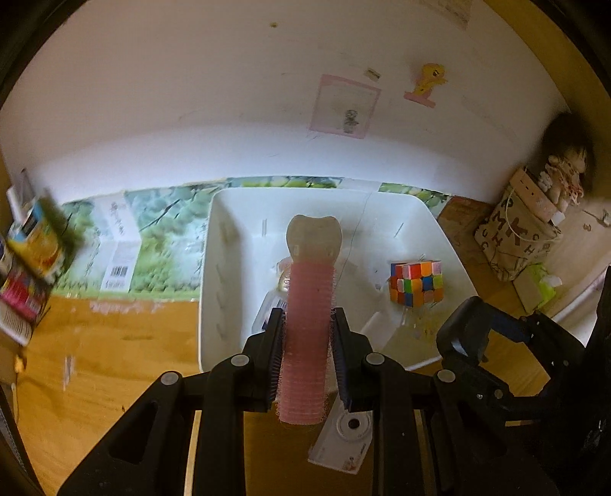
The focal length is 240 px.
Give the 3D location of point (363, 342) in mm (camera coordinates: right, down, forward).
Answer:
(23, 35, 89)

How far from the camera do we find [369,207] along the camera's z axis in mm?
341

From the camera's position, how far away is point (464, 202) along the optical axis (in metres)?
0.377

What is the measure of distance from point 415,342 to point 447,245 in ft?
0.457

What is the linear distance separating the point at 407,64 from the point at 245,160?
0.738ft

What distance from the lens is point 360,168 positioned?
0.293 metres

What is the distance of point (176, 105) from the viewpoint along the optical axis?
0.594 ft

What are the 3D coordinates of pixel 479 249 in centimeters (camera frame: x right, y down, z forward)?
(39.7, -1.2, 43.2)

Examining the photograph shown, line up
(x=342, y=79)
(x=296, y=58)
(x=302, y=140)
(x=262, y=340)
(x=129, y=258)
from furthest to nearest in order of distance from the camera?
(x=129, y=258)
(x=302, y=140)
(x=342, y=79)
(x=296, y=58)
(x=262, y=340)

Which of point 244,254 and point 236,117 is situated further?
point 244,254

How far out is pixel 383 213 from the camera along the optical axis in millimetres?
356

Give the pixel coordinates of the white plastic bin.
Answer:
[214,244]

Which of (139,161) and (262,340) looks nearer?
(262,340)

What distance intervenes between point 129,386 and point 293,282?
25.4 centimetres

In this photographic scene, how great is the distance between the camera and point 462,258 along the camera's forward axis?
1.323ft

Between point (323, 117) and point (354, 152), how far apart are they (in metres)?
0.064

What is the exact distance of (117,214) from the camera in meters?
0.260

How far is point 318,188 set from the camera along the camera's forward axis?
0.302 m
